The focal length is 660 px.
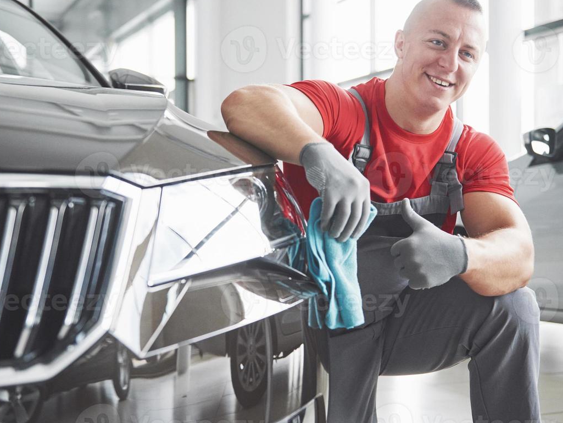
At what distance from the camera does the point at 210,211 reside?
34.2 inches

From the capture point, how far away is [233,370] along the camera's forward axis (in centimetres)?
85

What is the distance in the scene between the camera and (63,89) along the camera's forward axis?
1117mm

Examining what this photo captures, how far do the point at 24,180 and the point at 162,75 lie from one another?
10537 millimetres

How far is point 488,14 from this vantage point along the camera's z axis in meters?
5.91

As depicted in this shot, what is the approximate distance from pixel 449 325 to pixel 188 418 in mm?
783

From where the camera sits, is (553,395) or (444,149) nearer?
(444,149)

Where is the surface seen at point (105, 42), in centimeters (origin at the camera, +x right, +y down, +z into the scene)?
(-296, -284, 1094)

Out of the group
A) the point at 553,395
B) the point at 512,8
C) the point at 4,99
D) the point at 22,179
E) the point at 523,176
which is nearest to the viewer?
the point at 22,179

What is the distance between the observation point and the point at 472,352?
142 cm

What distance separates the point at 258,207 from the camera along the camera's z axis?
950 mm

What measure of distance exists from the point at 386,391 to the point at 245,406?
1.54 m

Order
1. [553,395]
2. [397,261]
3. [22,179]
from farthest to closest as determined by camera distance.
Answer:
[553,395] → [397,261] → [22,179]

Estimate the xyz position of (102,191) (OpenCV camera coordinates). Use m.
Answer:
(-0.21, -0.02, 0.77)

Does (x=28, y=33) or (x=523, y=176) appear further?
(x=523, y=176)

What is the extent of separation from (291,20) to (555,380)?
25.6 ft

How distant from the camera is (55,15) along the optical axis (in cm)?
1061

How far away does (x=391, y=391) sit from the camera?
90.6 inches

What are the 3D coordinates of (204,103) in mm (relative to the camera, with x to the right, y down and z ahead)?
(-1250, -1747, 10539)

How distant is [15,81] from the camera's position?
1146 mm

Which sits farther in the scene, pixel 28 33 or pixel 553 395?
pixel 553 395

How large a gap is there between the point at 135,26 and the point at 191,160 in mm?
10584

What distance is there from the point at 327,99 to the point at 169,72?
976cm
